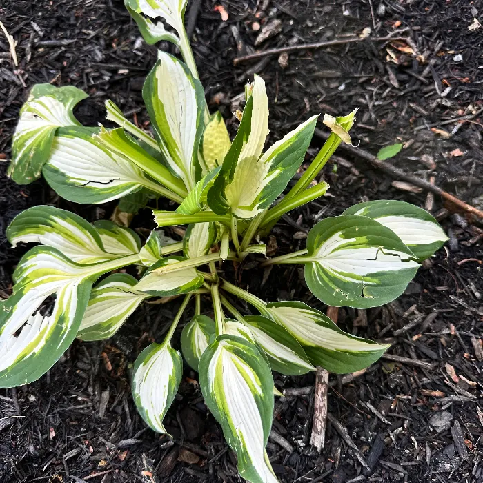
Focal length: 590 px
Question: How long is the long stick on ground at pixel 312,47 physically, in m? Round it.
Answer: 0.21 meters

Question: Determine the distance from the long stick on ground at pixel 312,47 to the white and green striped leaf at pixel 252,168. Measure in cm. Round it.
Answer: 29 centimeters

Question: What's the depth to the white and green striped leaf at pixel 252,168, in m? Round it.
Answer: 0.48 meters

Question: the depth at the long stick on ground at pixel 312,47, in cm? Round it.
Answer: 70 centimeters

